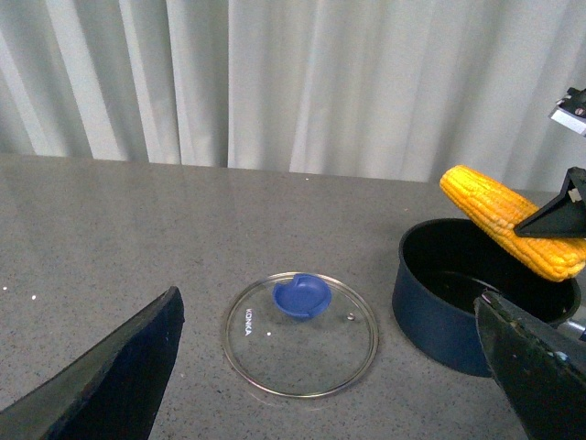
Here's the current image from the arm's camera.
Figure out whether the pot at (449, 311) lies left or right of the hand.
Going by the photo, right.
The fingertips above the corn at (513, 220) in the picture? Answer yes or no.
No.
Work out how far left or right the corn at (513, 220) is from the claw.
20.1 cm right, approximately.
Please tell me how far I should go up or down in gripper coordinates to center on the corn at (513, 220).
Move 9.8 cm down.
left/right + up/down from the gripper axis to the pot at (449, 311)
Shift 13.2 cm right and 15.9 cm down.
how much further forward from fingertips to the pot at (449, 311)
Around 16.5 cm forward.
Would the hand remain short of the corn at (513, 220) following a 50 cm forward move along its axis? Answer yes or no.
no
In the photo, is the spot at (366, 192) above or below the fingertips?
The spot at (366, 192) appears above the fingertips in the photo.
